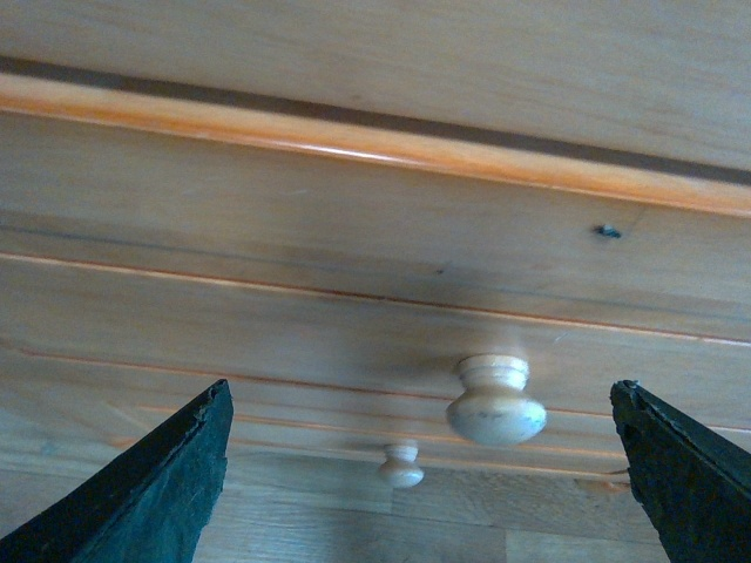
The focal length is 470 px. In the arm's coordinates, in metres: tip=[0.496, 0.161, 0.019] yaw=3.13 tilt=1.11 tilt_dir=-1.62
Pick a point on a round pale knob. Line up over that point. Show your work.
Round pale knob: pixel (495, 400)
Going straight down, the gripper lands at: (348, 542)
Error right in the image ≈ 0.022 m
Error up in the image ≈ 0.003 m
Image right, in the arm's axes = (cos(yaw), sin(yaw)) = (cos(3.13), sin(3.13)) = (-1.000, 0.012)
Image up, in the arm's axes = (-sin(yaw), cos(yaw)) = (-0.012, -1.000)
Move = error right · image right + error up · image up = 0.022 · (-1.000, 0.012) + 0.003 · (-0.012, -1.000) = (-0.022, -0.003) m
New position = tip + move = (0.496, 0.161) + (-0.022, -0.003) = (0.474, 0.158) m
Distance to move = √((-0.022)² + (-0.003)²) = 0.022 m
Already lined up (within 0.02 m)? 0.022 ≥ 0.02, so no
